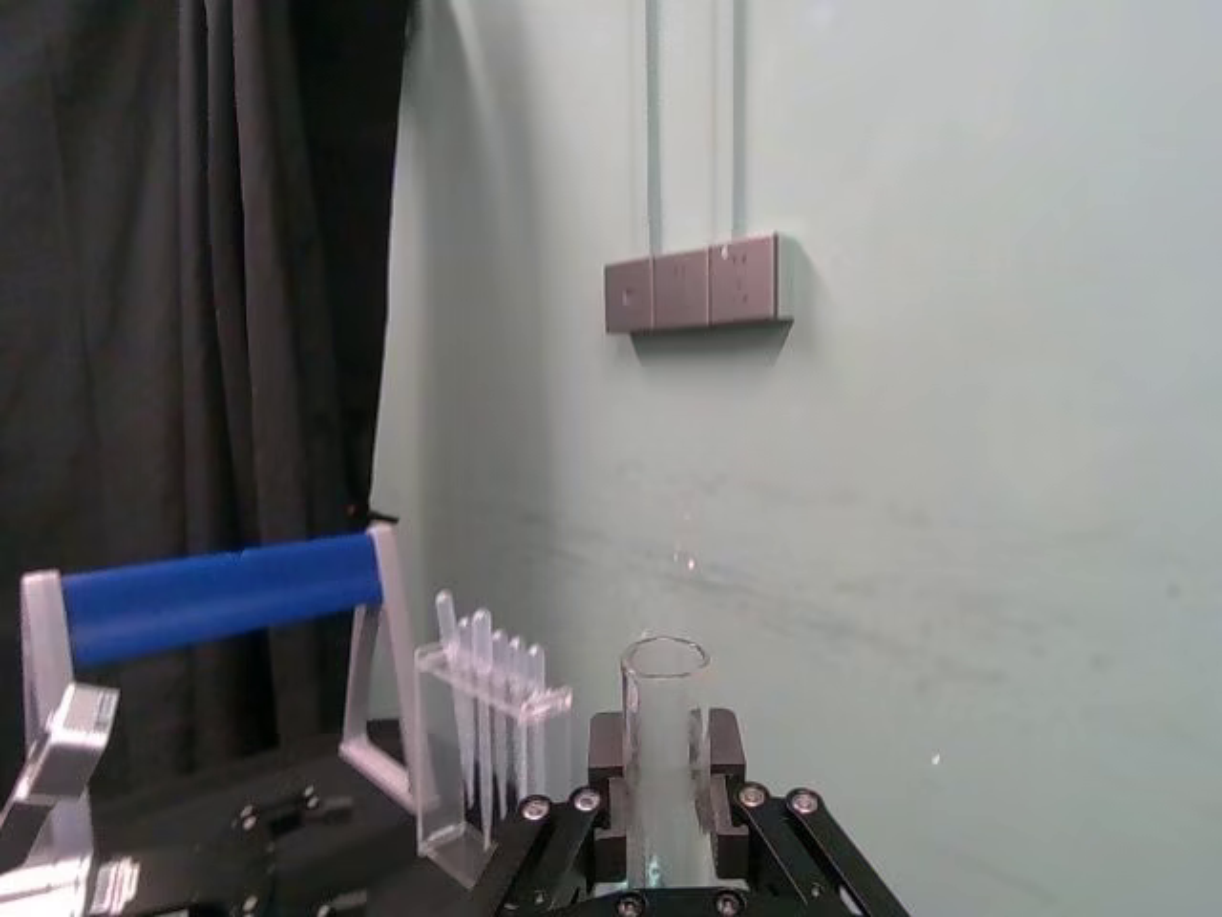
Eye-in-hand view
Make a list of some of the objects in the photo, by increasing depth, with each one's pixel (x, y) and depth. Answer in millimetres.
1. clear test tube: [535, 665]; 551 mm
2. clear test tube: [501, 667]; 583 mm
3. clear test tube: [482, 631]; 596 mm
4. clear test tube rack: [491, 734]; 618 mm
5. clear test tube: [455, 635]; 630 mm
6. wall socket panel: [741, 281]; 770 mm
7. black curtain: [195, 193]; 971 mm

